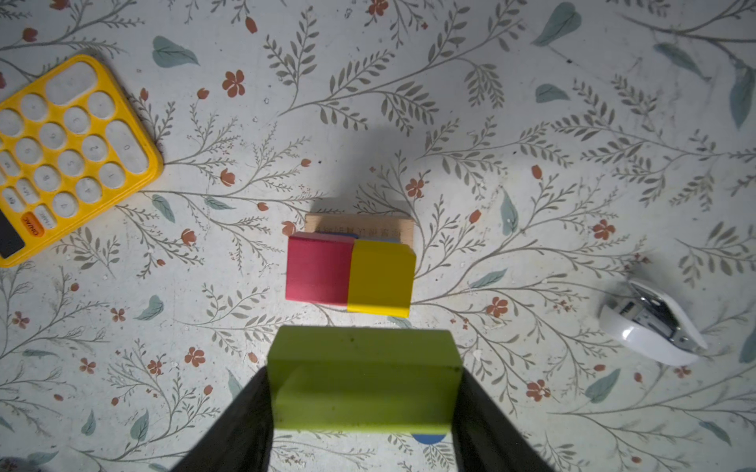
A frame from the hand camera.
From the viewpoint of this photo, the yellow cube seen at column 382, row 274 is 0.123 m away.
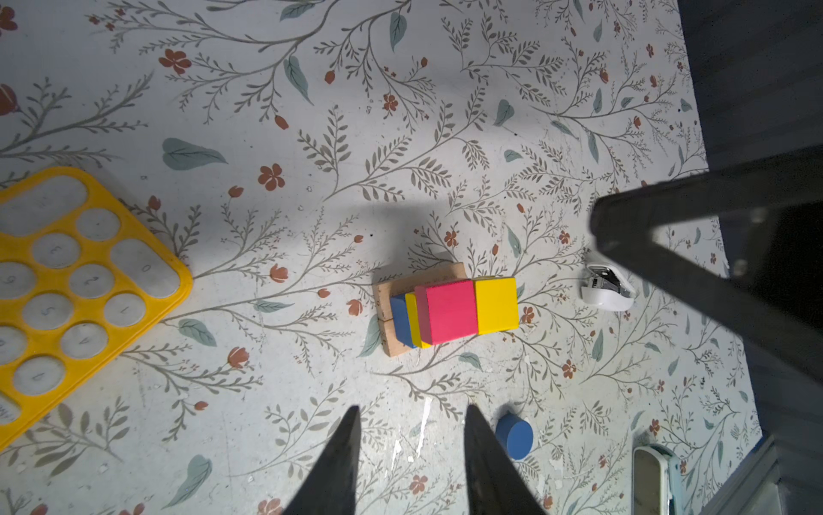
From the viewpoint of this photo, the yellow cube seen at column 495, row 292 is 0.171 m away.
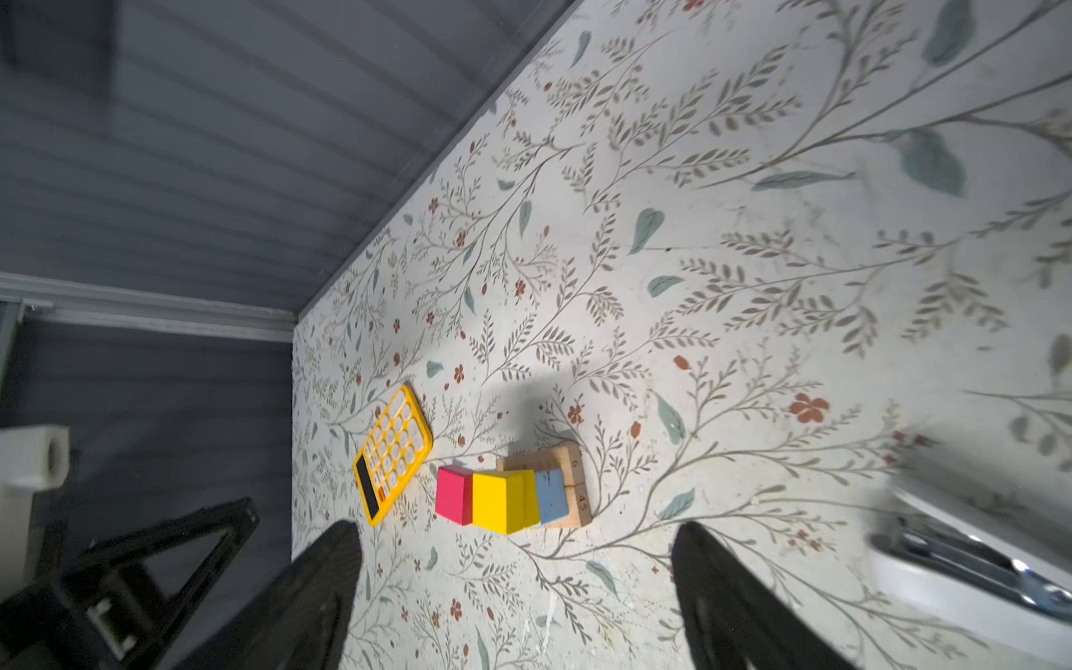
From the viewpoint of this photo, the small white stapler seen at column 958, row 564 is 0.134 m away.
